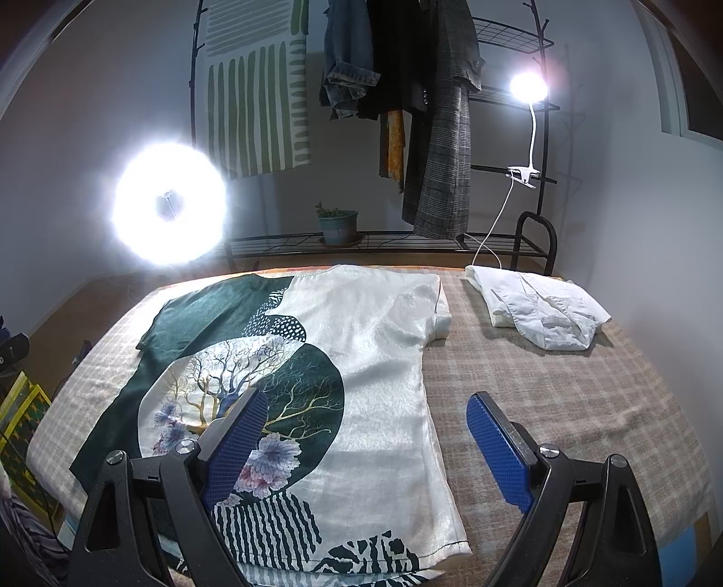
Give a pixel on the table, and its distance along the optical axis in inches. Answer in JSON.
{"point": [565, 398], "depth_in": 10.8}

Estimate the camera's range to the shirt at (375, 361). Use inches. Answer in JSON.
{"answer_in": 13.7}

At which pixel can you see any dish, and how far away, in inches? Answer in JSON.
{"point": null, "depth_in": null}

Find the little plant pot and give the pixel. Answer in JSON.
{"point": [338, 226]}

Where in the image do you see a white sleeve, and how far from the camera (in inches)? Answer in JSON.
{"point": [441, 312], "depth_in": 17.0}

